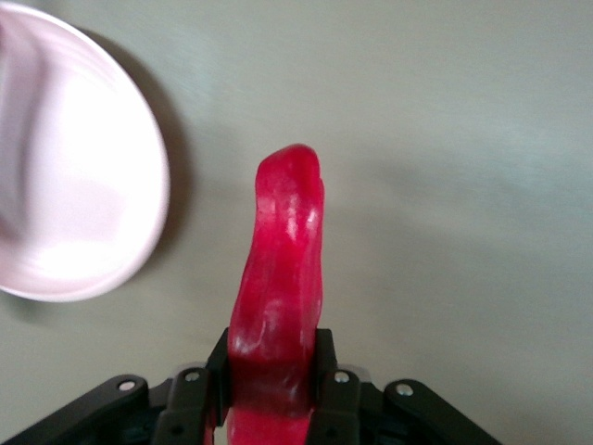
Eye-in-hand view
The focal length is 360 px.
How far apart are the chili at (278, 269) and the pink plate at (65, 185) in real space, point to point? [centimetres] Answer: Around 22.4 cm.
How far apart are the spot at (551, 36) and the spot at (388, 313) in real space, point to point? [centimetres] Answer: Around 21.9 cm.
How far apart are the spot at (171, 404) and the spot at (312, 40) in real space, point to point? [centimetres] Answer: Around 22.6 cm.
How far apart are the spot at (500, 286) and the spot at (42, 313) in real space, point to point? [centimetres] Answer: Around 37.8 cm.
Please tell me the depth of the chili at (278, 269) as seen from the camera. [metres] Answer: Around 0.128 m.
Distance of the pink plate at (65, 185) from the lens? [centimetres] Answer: Around 26.8 cm.
